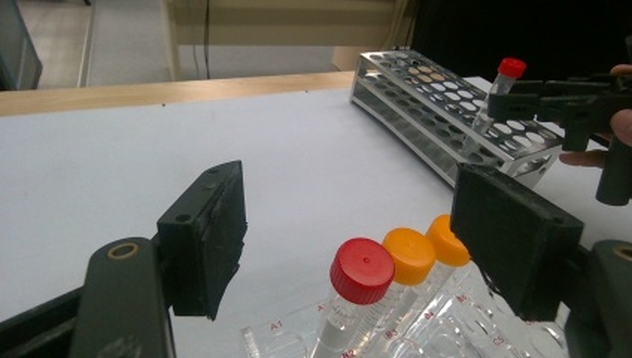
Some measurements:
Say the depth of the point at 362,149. About 39.2 centimeters
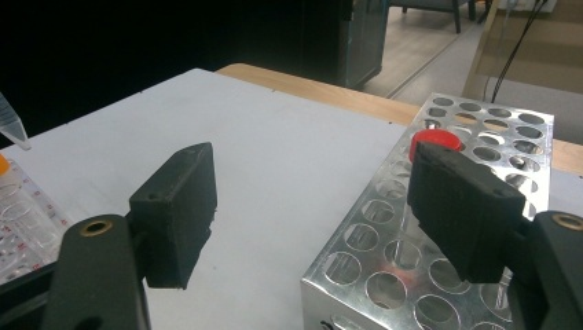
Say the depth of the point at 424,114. About 27.1 centimeters
